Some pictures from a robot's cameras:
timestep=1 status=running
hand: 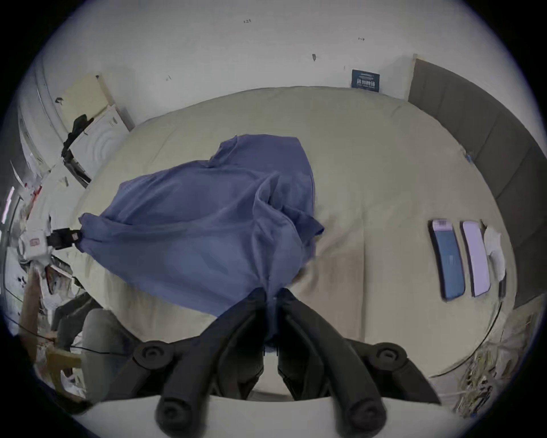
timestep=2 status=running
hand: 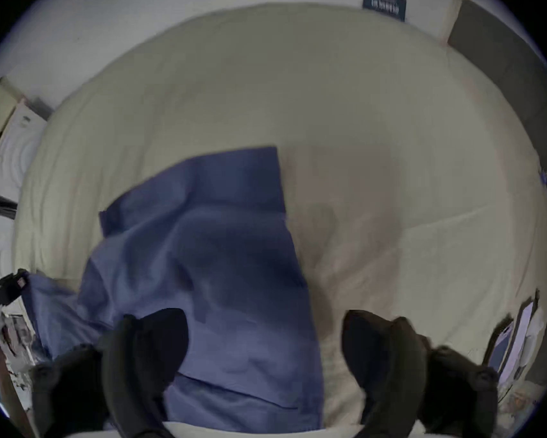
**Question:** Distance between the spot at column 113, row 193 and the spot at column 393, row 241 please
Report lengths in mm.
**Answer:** 261 millimetres.

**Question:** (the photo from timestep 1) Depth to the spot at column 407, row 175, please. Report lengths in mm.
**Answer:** 264 millimetres.

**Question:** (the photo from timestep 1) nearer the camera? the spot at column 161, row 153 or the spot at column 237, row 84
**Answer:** The spot at column 161, row 153.

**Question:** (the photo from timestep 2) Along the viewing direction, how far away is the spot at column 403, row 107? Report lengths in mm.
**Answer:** 132 millimetres.

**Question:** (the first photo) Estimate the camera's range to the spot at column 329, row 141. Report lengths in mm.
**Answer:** 346 millimetres.

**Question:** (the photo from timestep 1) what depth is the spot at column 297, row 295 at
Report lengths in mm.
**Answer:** 194 millimetres.

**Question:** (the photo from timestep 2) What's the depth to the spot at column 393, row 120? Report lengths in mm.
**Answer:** 129 millimetres.

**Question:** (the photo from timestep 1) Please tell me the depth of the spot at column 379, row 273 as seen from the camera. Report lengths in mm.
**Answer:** 189 millimetres.

